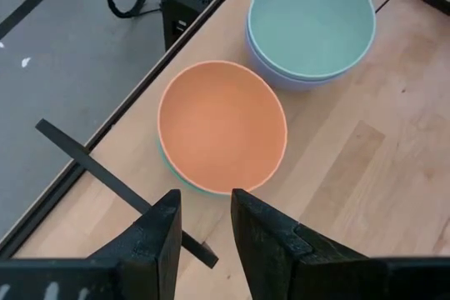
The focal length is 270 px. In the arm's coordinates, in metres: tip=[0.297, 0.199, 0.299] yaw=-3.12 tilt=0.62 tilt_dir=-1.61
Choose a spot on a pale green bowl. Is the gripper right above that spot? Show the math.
Pale green bowl: at (310, 34)
Where the gripper would land: (185, 221)
Gap right in the picture ≈ 0.172 m
Gap up in the picture ≈ 0.248 m
Picture right, in the arm's axes = (cos(yaw), sin(yaw)) = (cos(-3.12), sin(-3.12)) = (-1.000, -0.022)
Picture up, in the arm's axes = (-sin(yaw), cos(yaw)) = (0.022, -1.000)
Move = gap right · picture right + gap up · picture up = 0.172 · (-1.000, -0.022) + 0.248 · (0.022, -1.000) = (-0.167, -0.252) m
Target = tip + move = (0.297, 0.199) + (-0.167, -0.252) = (0.130, -0.053) m
Length of the move = √((-0.167)² + (-0.252)²) = 0.302 m
Lined up (within 0.02 m)? 0.302 ≥ 0.02, so no
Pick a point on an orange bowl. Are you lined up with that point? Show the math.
Orange bowl: at (223, 125)
Where the gripper would land: (185, 221)
Gap right in the picture ≈ 0.046 m
Gap up in the picture ≈ 0.116 m
Picture right, in the arm's axes = (cos(yaw), sin(yaw)) = (cos(-3.12), sin(-3.12)) = (-1.000, -0.022)
Picture up, in the arm's axes = (-sin(yaw), cos(yaw)) = (0.022, -1.000)
Move = gap right · picture right + gap up · picture up = 0.046 · (-1.000, -0.022) + 0.116 · (0.022, -1.000) = (-0.043, -0.117) m
Target = tip + move = (0.297, 0.199) + (-0.043, -0.117) = (0.254, 0.082) m
Length of the move = √((-0.043)² + (-0.117)²) = 0.125 m
Lined up (within 0.02 m)? 0.125 ≥ 0.02, so no
